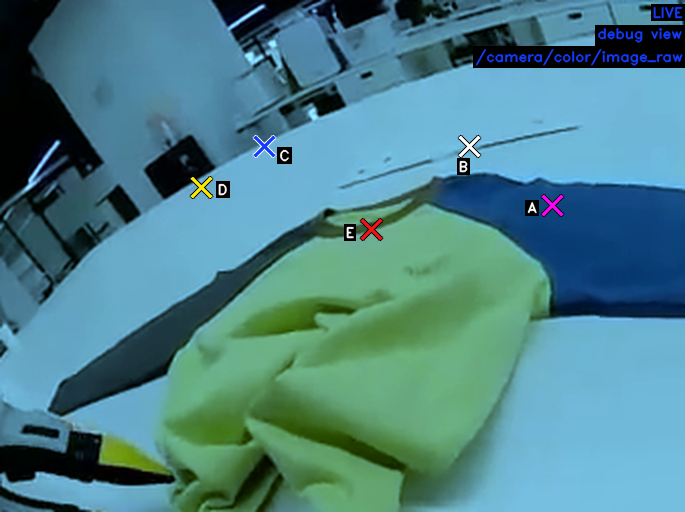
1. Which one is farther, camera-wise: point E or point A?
point E
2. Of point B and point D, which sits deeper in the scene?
point D
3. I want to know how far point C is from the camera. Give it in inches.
about 46.2 inches
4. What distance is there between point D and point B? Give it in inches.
about 35.2 inches
